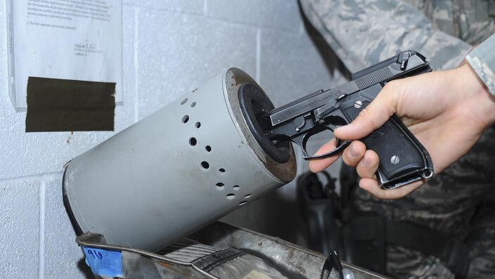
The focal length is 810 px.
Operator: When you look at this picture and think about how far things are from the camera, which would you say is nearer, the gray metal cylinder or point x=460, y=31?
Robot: the gray metal cylinder
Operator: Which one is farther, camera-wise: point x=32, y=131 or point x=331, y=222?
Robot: point x=331, y=222
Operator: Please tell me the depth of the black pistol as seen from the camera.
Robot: about 33.4 in
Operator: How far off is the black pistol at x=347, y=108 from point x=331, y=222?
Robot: about 19.2 in
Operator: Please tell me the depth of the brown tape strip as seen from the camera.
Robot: about 36.6 in
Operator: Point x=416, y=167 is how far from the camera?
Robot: about 33.1 in
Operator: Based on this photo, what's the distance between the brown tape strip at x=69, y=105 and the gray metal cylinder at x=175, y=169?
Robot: about 7.2 in
